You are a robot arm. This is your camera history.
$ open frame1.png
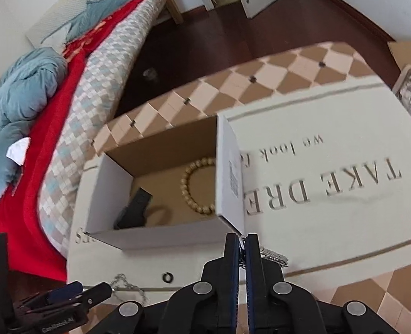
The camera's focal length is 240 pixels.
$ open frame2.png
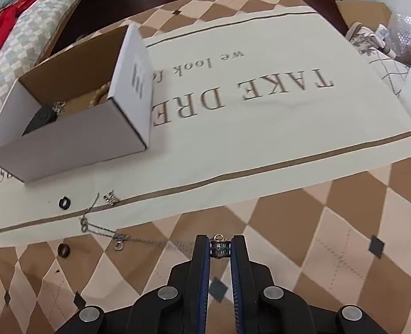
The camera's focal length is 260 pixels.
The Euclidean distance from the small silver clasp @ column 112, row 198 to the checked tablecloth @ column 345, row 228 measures 19.6cm.
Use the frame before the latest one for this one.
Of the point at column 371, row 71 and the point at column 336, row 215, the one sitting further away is the point at column 371, row 71.
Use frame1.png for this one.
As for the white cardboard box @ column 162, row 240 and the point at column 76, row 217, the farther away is the point at column 76, row 217.
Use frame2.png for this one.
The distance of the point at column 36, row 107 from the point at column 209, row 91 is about 24.5cm.
